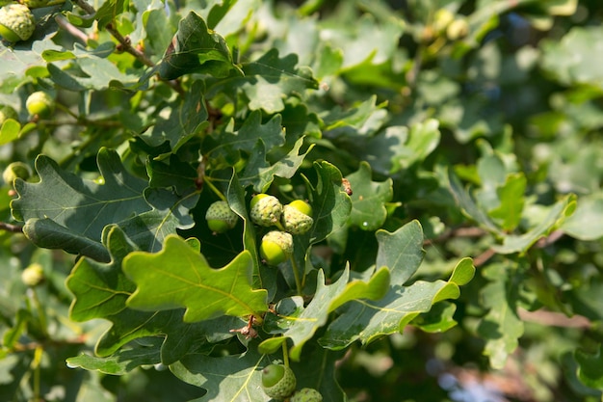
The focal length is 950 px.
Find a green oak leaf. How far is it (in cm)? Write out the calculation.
Location: (398, 294)
Edge pixels: (330, 348), (469, 259)
Size in pixels = √((469 − 330)² + (348 − 259)²) = 165 px
Physical size ≈ 8.5 cm
Distance = focal length × physical size / size in pixels = 950 × 8.5 / 165 = 48.9 cm
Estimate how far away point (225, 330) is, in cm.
48.8
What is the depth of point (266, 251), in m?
0.486
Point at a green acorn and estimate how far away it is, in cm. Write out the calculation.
Location: (276, 247)
Edge pixels: (266, 262), (286, 232)
Size in pixels = √((286 − 266)² + (262 − 232)²) = 36 px
Physical size ≈ 1.8 cm
Distance = focal length × physical size / size in pixels = 950 × 1.8 / 36 = 47.5 cm
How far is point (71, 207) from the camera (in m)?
0.518
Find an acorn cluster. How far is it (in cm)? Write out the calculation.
Location: (267, 219)
Edge pixels: (205, 214), (308, 229)
Size in pixels = √((308 − 205)² + (229 − 214)²) = 104 px
Physical size ≈ 5.4 cm
Distance = focal length × physical size / size in pixels = 950 × 5.4 / 104 = 49.3 cm
